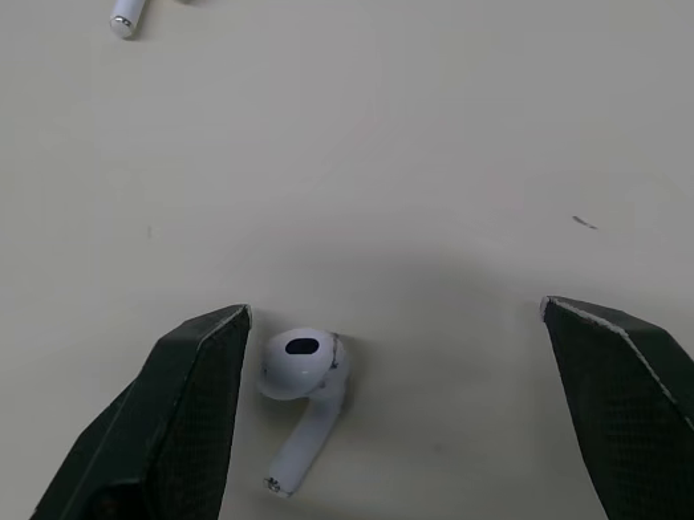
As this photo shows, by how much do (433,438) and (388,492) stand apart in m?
0.013

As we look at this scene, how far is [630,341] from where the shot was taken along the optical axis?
0.233 ft

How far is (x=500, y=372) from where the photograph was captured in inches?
4.02

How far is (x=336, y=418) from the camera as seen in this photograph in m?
0.099

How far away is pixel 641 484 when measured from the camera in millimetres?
68

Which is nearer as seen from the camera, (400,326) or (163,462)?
(163,462)

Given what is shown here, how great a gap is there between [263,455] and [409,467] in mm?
27

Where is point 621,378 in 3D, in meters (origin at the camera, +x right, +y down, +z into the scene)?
(0.039, 0.017, 0.072)

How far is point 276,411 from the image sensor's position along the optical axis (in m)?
0.100

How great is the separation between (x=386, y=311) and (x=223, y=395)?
38 millimetres

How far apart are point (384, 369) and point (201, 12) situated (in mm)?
105

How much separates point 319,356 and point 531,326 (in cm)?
4.4

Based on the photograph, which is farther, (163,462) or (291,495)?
(291,495)

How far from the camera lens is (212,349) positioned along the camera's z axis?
80 millimetres

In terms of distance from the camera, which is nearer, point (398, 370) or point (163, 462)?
point (163, 462)

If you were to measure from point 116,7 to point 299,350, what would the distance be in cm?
10.1

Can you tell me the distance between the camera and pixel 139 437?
0.061 meters

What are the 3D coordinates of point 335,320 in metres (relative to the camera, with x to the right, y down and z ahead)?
(-0.002, 0.012, 0.106)

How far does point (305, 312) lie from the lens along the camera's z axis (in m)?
0.106

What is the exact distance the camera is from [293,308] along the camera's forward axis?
0.350ft

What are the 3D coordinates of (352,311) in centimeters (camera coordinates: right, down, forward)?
(0.1, 1.0, 10.7)
